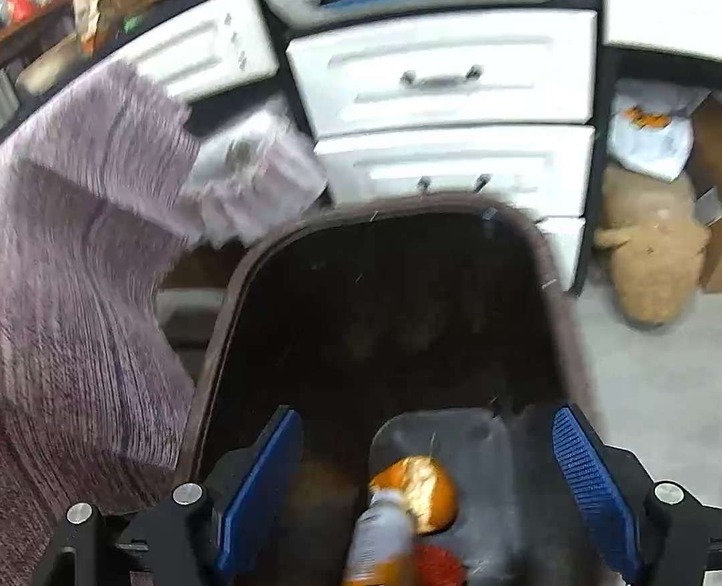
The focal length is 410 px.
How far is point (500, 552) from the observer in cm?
34.5

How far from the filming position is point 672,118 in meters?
0.602

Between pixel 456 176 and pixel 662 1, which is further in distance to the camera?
pixel 456 176

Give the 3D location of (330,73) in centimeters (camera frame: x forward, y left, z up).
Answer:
(54.7, 5.5, 32.2)

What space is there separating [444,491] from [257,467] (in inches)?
14.21

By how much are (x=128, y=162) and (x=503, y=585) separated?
49.9 cm

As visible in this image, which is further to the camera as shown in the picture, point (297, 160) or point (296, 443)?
point (297, 160)

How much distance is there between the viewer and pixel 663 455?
0.535 m

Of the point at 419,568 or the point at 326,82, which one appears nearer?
the point at 419,568

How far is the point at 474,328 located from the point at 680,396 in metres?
0.569

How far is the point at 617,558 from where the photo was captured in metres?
0.055

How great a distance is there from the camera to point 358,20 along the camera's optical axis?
1.565 feet

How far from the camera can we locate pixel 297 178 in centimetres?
66.9

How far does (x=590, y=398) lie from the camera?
0.516ft

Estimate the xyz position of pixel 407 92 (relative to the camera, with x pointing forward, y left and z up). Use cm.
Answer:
(54.6, -5.9, 29.1)

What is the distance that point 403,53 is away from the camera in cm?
49.9

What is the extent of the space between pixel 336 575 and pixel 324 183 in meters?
0.576
